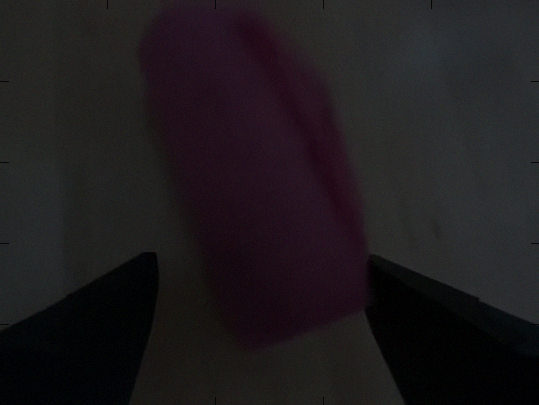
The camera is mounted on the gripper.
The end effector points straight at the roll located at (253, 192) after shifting 2 mm to the left and 23 mm up.
